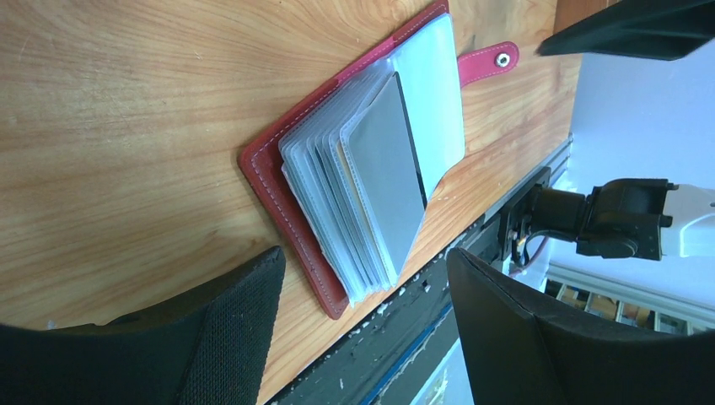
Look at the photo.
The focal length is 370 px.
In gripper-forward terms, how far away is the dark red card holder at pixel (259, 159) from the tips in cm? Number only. 1.4
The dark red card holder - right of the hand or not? No.
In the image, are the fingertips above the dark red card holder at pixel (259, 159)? No.
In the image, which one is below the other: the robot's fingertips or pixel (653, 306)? Pixel (653, 306).
